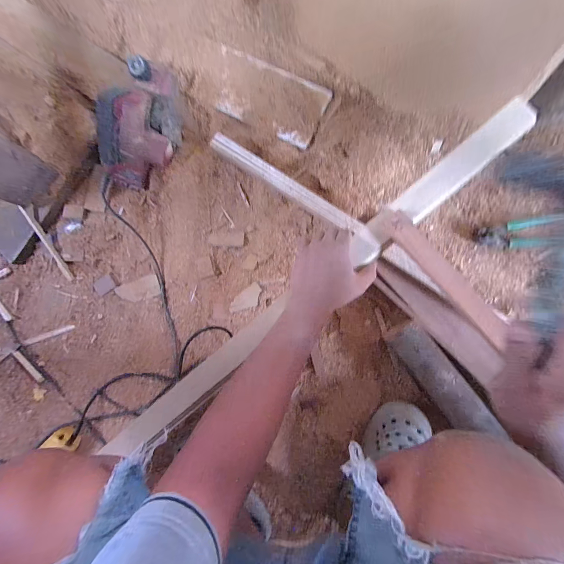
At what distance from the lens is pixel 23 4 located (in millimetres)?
726

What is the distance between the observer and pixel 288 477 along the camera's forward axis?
2.049 ft

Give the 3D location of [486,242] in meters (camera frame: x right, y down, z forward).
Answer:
(0.414, -0.079, 0.592)

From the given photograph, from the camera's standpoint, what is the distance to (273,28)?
2.118 feet

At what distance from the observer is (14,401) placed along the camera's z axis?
2.382ft

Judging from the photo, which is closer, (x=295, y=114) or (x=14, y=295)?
(x=295, y=114)

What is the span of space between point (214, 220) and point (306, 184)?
0.728ft

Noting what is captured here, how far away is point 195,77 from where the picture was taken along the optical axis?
664 mm

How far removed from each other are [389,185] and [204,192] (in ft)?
1.342

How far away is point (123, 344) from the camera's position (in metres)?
0.697

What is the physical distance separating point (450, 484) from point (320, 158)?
59.8 centimetres

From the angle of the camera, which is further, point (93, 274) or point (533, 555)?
point (93, 274)

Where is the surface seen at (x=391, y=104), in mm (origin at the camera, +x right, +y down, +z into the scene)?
(230, -374, 617)

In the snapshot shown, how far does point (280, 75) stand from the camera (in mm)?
634

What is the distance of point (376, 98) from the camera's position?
623 mm

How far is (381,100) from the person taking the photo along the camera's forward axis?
620 mm

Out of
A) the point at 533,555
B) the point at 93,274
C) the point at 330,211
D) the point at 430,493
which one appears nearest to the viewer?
the point at 533,555

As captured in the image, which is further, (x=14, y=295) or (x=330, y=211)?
(x=14, y=295)

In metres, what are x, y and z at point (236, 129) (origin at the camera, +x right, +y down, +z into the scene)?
(-0.102, -0.342, 0.659)

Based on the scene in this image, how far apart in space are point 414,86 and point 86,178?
29.38 inches

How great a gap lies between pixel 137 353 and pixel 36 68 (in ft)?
2.474

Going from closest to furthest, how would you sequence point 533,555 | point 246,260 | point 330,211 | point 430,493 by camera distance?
point 533,555
point 430,493
point 330,211
point 246,260

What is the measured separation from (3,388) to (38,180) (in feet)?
1.706
